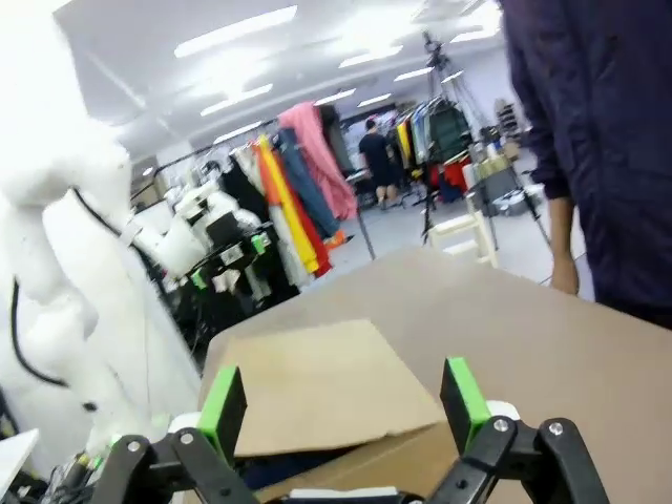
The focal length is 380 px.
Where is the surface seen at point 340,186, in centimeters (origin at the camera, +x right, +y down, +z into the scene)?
(2.0, -40.9, 211.5)

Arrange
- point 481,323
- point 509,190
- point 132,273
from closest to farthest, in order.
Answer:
point 481,323
point 132,273
point 509,190

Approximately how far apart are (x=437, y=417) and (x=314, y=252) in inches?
69.11

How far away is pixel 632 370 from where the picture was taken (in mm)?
300

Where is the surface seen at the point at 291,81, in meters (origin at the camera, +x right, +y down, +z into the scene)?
(-0.650, -2.521, 4.979)

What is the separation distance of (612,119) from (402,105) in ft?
17.22

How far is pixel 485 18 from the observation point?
448.4 centimetres

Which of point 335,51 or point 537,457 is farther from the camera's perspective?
point 335,51

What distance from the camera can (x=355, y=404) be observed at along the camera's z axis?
1.062ft

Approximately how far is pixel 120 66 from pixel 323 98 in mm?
3133

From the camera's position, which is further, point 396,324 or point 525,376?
point 396,324

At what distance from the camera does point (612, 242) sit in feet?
1.45

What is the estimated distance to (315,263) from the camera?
78.84 inches

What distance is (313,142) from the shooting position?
202.8 cm

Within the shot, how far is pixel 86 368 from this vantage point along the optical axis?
2.102 ft

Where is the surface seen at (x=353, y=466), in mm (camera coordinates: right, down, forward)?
(12, 157, 258)

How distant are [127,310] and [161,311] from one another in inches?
17.63

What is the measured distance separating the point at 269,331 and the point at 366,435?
0.57 metres

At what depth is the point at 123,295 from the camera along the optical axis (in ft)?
5.14

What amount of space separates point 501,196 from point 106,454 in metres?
3.95

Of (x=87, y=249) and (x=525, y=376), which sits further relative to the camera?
(x=87, y=249)

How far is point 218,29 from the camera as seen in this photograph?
2.75 metres

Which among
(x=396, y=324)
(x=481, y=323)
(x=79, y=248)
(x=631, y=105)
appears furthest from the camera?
(x=79, y=248)
